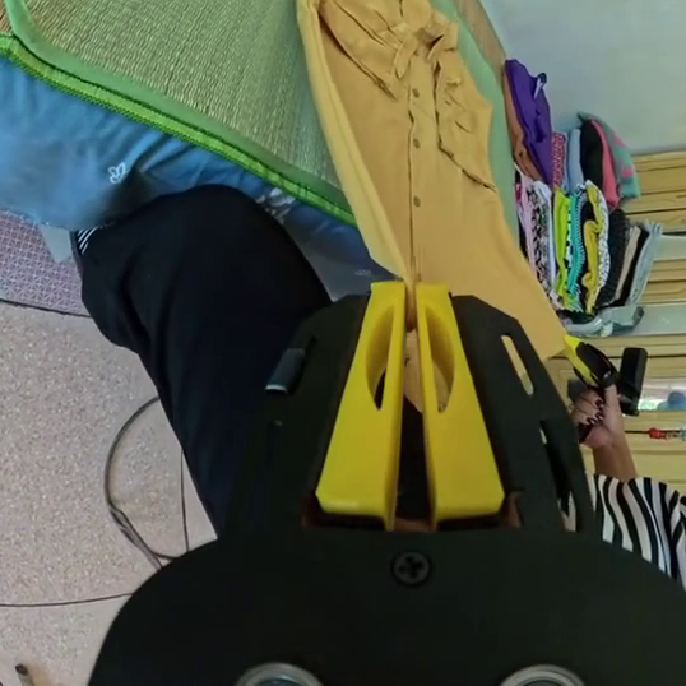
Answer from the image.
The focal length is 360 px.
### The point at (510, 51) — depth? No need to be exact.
The point at (510, 51) sits about 113 centimetres away.

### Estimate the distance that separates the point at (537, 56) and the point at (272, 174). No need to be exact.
Best guess: 164 centimetres.

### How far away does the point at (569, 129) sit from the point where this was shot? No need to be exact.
That's 154 centimetres.

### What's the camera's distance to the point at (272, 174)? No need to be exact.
Close to 36 centimetres.

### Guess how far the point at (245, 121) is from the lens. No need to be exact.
The depth is 33 centimetres.

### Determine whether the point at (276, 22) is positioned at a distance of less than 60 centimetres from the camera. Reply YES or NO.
YES.

